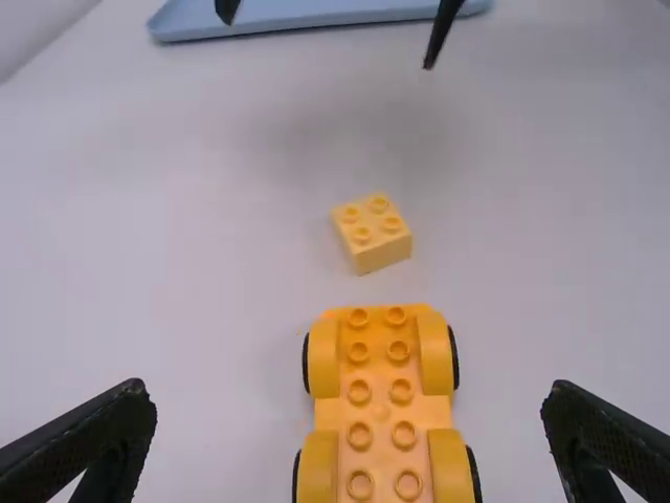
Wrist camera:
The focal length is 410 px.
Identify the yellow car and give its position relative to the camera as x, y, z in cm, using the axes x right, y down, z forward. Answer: (1.5, 4.4, 16.3)
